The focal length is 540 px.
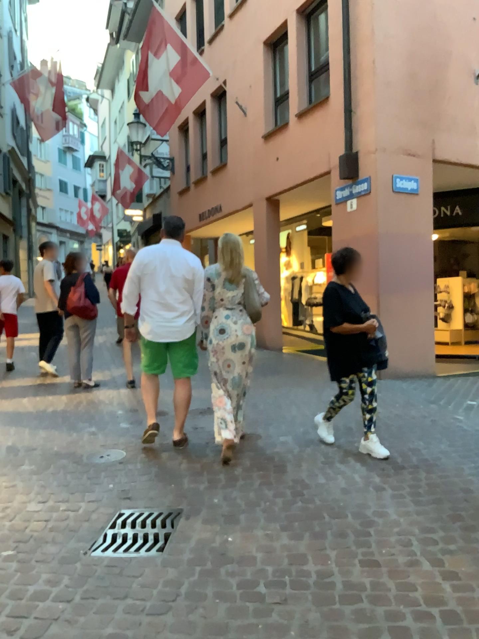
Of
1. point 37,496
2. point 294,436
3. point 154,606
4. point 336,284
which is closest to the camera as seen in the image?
point 154,606

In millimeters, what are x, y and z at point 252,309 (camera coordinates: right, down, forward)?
(103, -23, 4094)

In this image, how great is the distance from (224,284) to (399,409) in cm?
201

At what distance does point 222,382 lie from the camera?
13.2 ft

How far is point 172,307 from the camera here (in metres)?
4.00

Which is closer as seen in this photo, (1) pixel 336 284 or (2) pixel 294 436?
(1) pixel 336 284

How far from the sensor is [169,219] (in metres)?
4.16

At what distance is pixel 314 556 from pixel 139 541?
2.78 ft

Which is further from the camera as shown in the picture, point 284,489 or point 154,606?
point 284,489

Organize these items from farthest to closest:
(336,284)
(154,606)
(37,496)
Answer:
(336,284) → (37,496) → (154,606)

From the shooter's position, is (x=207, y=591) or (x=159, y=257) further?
(x=159, y=257)

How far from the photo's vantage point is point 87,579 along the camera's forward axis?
2.32 meters

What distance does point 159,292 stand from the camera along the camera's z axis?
13.1 ft

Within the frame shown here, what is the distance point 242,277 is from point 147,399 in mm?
1192

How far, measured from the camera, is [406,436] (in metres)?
4.07

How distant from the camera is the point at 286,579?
89.3 inches

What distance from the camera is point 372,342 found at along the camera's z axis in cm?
381

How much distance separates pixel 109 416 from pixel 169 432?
0.98 metres

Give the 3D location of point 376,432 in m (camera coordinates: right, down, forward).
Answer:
(1.08, 0.93, 4.20)

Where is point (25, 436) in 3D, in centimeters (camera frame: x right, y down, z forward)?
(-170, 99, 426)

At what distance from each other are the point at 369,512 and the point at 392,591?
28.8 inches

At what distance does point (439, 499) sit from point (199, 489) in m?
1.39

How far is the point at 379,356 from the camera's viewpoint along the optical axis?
12.6 ft
